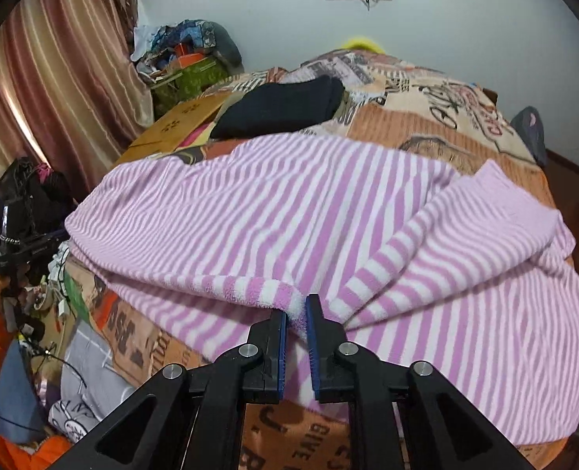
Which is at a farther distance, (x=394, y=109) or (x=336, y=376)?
(x=394, y=109)

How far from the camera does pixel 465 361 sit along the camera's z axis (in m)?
0.10

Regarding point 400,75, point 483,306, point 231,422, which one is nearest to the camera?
point 231,422

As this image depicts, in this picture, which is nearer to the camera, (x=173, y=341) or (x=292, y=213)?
(x=173, y=341)

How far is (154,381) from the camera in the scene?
0.06 metres

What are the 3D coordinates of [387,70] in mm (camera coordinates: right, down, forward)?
(296, -509, 572)

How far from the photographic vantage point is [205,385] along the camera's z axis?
61mm

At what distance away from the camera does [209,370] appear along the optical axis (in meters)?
0.07

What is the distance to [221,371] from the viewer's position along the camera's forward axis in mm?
64

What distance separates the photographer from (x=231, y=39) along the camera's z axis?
1.29 meters

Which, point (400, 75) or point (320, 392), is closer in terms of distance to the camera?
point (320, 392)

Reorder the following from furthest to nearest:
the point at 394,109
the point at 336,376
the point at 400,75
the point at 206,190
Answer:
1. the point at 400,75
2. the point at 394,109
3. the point at 206,190
4. the point at 336,376

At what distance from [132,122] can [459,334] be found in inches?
77.79

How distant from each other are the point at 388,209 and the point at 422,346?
3.81 inches

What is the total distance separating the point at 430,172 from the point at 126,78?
6.658ft

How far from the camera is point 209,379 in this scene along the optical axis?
0.203 ft

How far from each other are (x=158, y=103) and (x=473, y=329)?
6.740ft

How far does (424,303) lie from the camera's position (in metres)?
0.12

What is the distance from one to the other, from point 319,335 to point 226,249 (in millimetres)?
106

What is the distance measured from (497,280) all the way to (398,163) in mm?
135

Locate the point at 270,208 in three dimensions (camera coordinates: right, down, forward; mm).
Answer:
(-15, -21, 193)

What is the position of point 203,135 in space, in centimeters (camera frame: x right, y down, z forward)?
(-21.1, -24.6, 53.4)

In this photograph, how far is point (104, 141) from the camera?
1207mm
